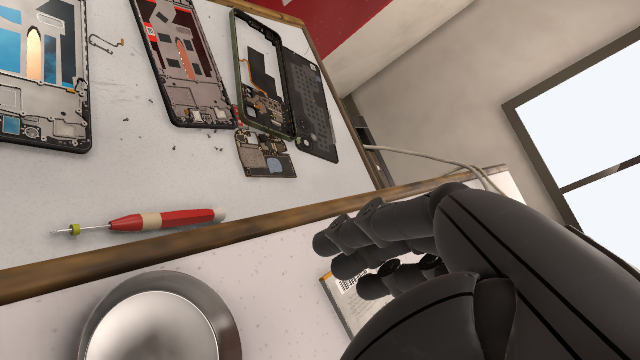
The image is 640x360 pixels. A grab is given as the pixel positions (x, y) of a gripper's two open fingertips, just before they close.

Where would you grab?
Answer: [[229, 64], [291, 95]]

